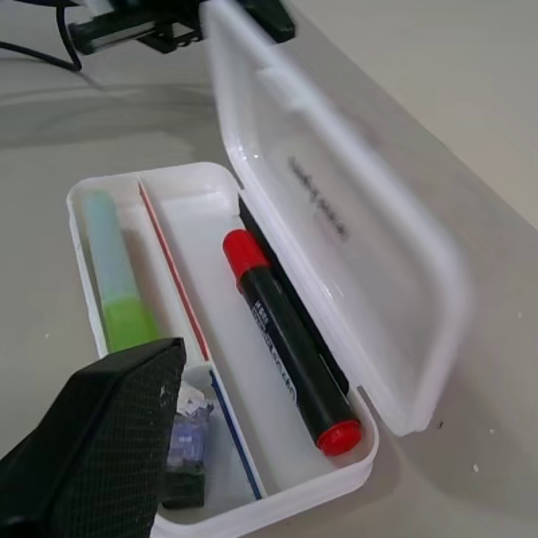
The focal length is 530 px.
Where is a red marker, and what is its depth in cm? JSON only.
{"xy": [333, 425], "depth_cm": 18.8}
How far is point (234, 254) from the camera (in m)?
0.245
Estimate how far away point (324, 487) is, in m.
0.179
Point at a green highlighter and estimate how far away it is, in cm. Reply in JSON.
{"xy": [128, 321], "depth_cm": 20.5}
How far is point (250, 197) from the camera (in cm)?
26.7
